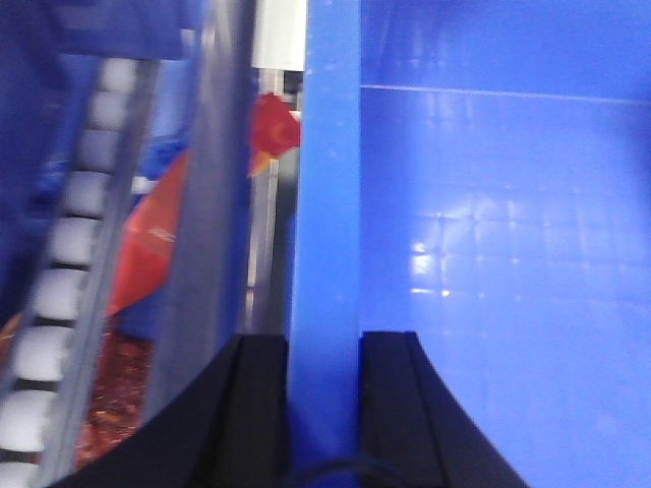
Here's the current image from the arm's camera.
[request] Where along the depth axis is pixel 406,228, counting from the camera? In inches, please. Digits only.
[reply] 11.5
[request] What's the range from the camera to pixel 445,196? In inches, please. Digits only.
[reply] 11.8
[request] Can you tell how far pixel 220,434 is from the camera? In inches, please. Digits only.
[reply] 3.2
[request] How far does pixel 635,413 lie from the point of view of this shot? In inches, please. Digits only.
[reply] 10.8
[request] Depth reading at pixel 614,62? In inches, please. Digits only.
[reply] 12.0
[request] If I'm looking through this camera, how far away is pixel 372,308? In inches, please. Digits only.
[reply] 11.2
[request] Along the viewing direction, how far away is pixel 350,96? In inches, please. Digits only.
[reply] 6.3
